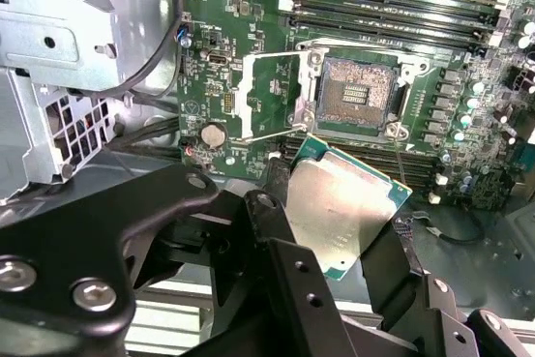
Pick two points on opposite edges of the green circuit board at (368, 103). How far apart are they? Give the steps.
Real span ≈ 28.7 cm
Opposite edges: (180, 103), (531, 103)
Span in pixels = 531 - 180 = 351 px
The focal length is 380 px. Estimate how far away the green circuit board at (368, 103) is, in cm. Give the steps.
Distance from the camera = focal length · real span / span in pixels = 380 · 28.7 / 351 = 31.1 cm
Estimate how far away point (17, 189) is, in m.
0.263
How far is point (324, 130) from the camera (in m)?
0.325
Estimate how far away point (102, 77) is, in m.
0.225
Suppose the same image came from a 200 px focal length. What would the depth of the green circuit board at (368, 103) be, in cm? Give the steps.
Distance from the camera = focal length · real span / span in pixels = 200 · 28.7 / 351 = 16.4 cm
